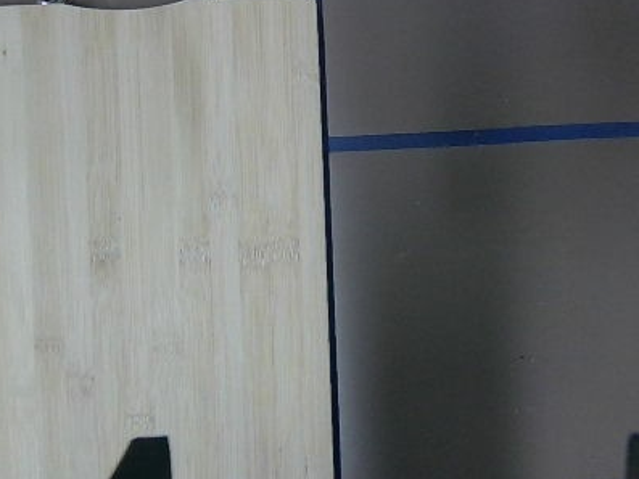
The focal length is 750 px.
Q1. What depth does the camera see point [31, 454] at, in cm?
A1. 49.9 centimetres

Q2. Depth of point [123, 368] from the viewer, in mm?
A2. 491 millimetres

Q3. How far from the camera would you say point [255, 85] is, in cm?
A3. 47.0 centimetres

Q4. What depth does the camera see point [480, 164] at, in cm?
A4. 47.8 centimetres

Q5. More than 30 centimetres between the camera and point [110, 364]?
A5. Yes

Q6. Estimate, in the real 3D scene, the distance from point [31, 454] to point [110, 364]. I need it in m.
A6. 0.079 metres

